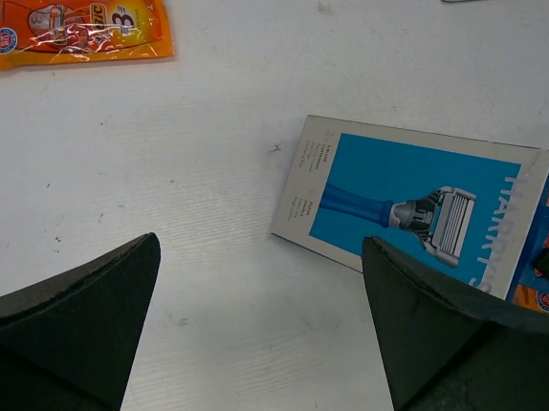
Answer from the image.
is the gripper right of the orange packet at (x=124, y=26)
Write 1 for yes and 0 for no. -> 1
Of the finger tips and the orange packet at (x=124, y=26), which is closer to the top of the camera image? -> the orange packet at (x=124, y=26)
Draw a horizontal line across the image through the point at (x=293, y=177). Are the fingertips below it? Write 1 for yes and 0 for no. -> 1
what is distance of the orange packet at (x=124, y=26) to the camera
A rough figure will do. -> 36 centimeters
